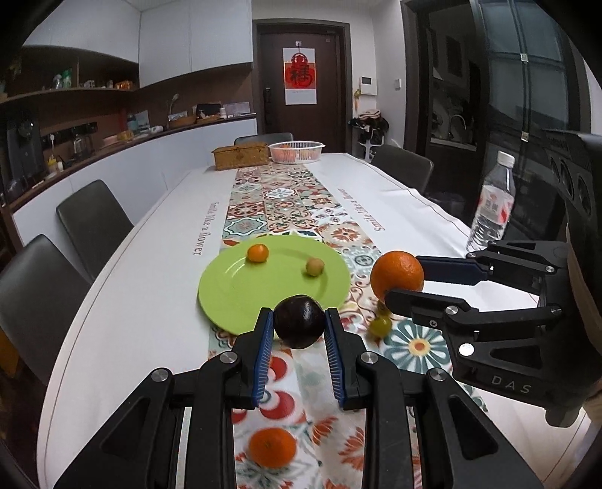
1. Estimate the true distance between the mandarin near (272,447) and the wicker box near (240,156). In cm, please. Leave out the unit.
105.9
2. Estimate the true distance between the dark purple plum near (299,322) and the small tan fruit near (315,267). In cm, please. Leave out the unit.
23.3
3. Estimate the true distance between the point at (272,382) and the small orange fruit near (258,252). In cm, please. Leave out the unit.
20.8
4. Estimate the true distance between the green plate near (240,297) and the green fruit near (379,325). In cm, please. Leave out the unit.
19.0
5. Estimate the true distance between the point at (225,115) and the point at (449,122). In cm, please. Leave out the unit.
260.0
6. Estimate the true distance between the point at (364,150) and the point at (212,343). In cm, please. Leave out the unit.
229.0
